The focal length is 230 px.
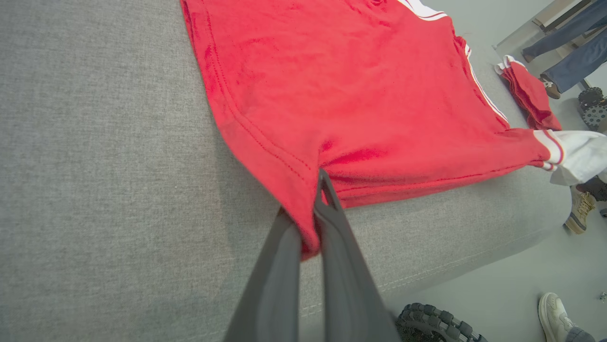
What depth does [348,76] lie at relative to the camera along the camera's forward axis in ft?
0.811

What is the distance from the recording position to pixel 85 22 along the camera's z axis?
6.14 inches

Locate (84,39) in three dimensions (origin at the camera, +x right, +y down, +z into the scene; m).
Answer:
(-0.155, -0.085, 0.152)

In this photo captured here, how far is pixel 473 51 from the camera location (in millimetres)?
441

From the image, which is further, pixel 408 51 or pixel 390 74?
pixel 408 51

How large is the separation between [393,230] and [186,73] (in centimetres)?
22.0

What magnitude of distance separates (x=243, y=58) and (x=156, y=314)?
0.649 ft

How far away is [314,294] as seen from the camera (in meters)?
0.167

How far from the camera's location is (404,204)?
222mm

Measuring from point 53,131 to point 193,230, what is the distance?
0.102 meters

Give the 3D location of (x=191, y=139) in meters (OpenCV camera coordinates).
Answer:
(-0.079, -0.015, 0.159)

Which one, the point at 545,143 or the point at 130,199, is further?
the point at 545,143

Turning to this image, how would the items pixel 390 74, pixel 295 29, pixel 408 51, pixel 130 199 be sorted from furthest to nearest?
1. pixel 408 51
2. pixel 390 74
3. pixel 295 29
4. pixel 130 199

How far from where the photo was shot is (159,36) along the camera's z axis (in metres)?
0.174

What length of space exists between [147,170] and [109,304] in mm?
78

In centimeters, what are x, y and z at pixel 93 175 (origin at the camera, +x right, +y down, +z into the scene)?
(-12.6, 0.9, 13.1)

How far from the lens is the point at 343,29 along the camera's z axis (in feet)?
0.907

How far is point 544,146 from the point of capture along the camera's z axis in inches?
10.15

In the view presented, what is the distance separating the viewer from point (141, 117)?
150mm

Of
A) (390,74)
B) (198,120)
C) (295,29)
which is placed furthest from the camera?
(390,74)

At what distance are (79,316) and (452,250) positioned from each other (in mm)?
306

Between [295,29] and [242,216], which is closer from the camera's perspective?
[242,216]

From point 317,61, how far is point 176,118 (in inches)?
5.78
